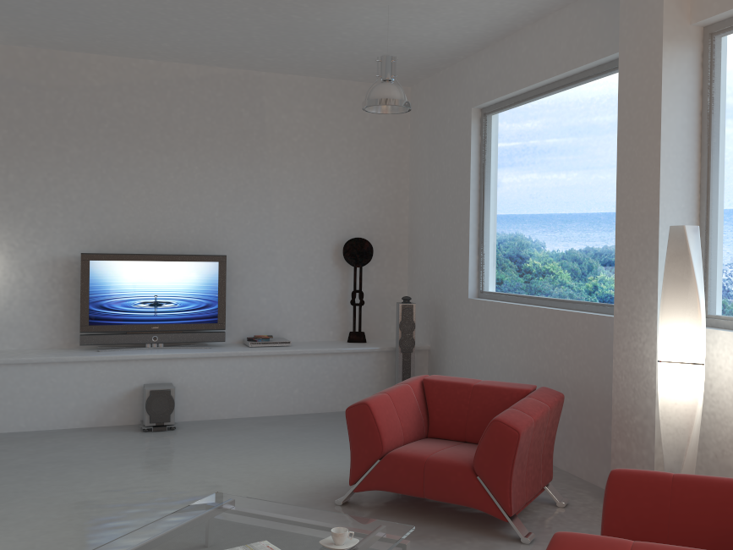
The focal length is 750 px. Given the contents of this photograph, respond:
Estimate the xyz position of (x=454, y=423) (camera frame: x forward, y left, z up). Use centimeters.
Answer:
(503, -59, -99)

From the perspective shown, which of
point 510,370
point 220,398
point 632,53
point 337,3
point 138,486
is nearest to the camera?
point 632,53

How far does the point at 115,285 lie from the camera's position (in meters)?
7.23

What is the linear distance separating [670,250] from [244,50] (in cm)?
459

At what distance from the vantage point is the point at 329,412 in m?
7.60

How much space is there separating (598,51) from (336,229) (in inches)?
147

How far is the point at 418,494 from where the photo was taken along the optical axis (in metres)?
4.47

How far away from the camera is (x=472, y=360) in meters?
7.02

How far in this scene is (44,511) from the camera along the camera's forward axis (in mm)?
4652

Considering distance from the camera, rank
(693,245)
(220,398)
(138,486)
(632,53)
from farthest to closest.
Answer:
(220,398) > (138,486) > (632,53) > (693,245)

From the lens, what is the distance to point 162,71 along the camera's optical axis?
7545mm

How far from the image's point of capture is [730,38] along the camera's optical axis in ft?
14.0

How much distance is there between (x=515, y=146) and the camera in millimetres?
6546

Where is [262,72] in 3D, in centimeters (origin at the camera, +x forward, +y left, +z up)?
(788, 109, 213)

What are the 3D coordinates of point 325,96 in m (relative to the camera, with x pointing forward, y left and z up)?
(8.12, 0.44, 1.94)

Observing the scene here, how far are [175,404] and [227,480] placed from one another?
1.98 metres

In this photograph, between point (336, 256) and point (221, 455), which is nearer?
point (221, 455)

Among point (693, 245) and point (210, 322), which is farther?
point (210, 322)

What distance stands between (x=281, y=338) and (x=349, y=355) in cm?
80

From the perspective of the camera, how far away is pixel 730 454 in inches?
162

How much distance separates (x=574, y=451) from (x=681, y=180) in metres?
2.18

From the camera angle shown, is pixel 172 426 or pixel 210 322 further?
pixel 210 322

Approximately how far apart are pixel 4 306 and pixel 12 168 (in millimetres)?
1296
